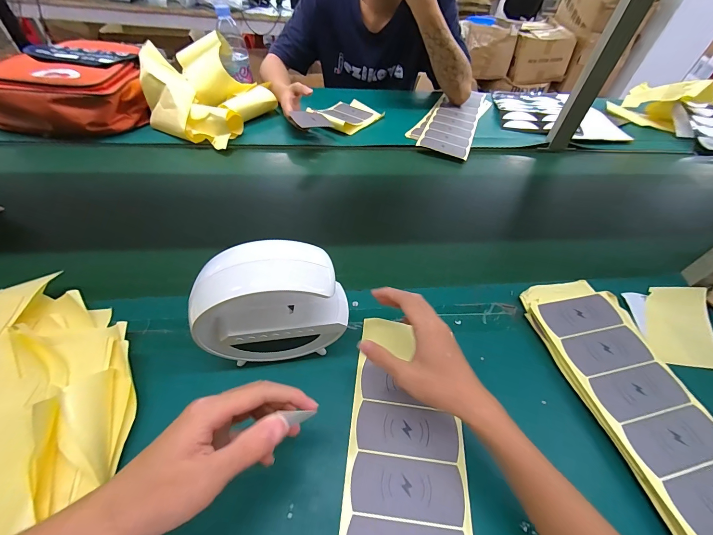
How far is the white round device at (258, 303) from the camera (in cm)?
32.3
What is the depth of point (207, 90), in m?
0.653
